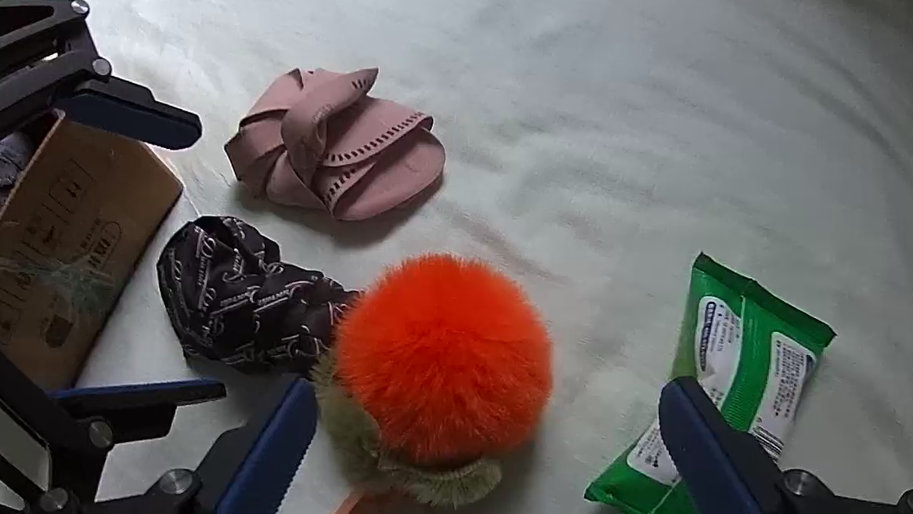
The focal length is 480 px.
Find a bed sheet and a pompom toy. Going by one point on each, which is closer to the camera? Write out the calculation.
Bed sheet: at (654, 63), depth ≈ 25.6 cm
Pompom toy: at (437, 374), depth ≈ 13.1 cm
Compare the depths: 13.1 < 25.6
Answer: pompom toy
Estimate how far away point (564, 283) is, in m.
0.201
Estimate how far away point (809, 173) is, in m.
0.219
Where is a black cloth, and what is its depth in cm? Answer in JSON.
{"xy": [241, 306], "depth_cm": 16.2}
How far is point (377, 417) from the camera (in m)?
0.127
